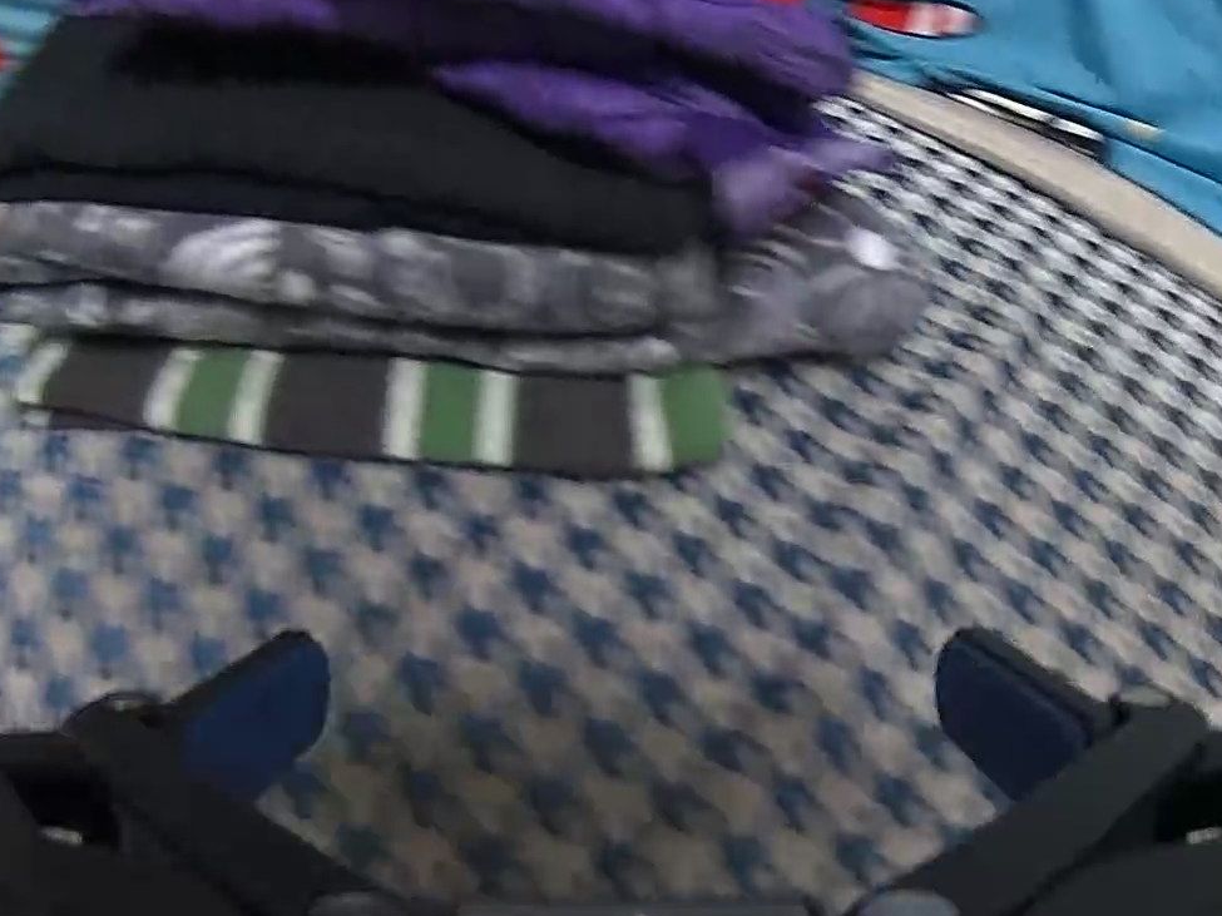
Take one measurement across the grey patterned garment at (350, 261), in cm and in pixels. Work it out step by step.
Actual size ≈ 2.4 cm
Edge pixels: (346, 316), (353, 231)
Size in the image = √((353 − 346)² + (316 − 231)²) = 85 px
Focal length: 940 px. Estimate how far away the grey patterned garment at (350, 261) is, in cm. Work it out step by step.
Distance from the camera = focal length × actual size / size in the image = 940 × 2.4 / 85 = 26.5 cm
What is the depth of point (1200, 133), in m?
0.419
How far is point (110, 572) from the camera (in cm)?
24.8
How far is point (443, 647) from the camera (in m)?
0.251
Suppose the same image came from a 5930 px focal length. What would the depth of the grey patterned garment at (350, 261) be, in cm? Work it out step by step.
Distance from the camera = focal length × actual size / size in the image = 5930 × 2.4 / 85 = 167.4 cm
